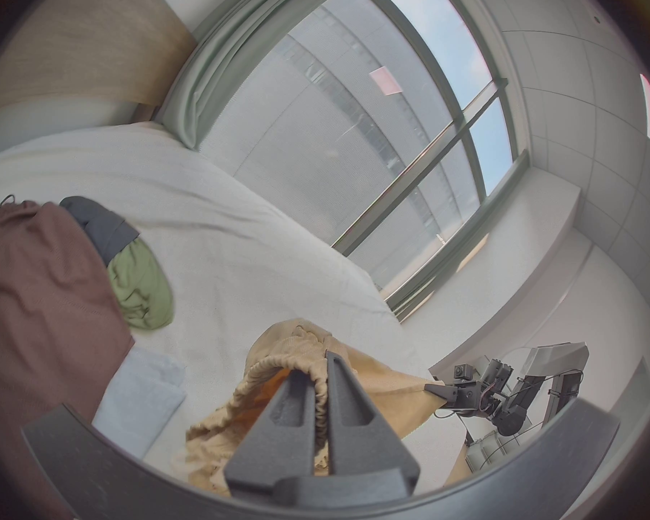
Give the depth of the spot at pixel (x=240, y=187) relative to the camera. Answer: around 0.91m
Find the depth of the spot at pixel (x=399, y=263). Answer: around 1.92m
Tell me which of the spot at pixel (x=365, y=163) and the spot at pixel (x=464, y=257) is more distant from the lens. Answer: the spot at pixel (x=464, y=257)
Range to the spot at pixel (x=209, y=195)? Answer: around 0.58m
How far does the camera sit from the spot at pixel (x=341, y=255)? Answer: around 1.53m
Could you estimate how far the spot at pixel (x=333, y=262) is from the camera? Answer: around 1.18m
